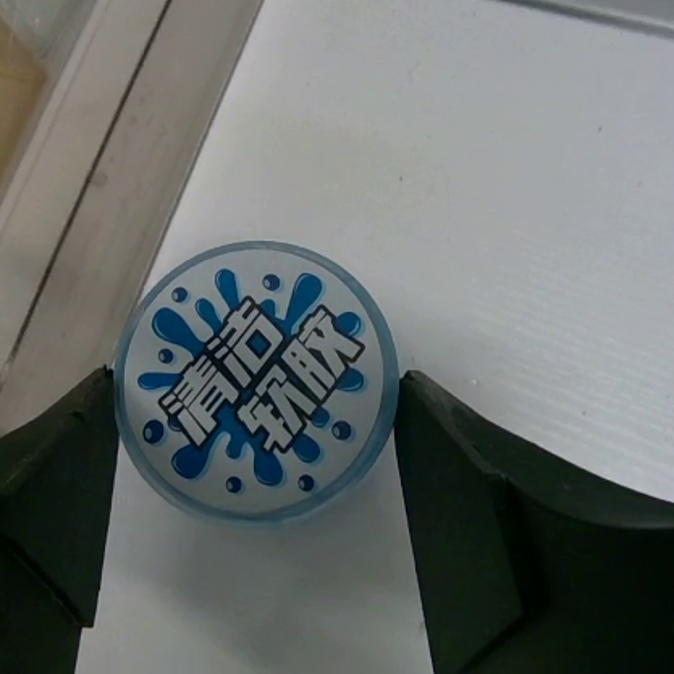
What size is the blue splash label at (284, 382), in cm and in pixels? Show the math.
True size ≈ 6.2 cm
Opposite edges: (117, 382), (396, 382)
Size in pixels = 396 - 117 = 279 px
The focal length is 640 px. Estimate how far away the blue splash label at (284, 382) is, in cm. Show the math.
Distance from the camera = focal length * true size / size in pixels = 640 * 6.2 / 279 = 14.2 cm
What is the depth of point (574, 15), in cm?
23.8
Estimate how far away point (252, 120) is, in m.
0.249
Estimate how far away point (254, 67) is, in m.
0.255
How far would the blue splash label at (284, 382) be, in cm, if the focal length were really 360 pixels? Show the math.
Distance from the camera = focal length * true size / size in pixels = 360 * 6.2 / 279 = 8.0 cm
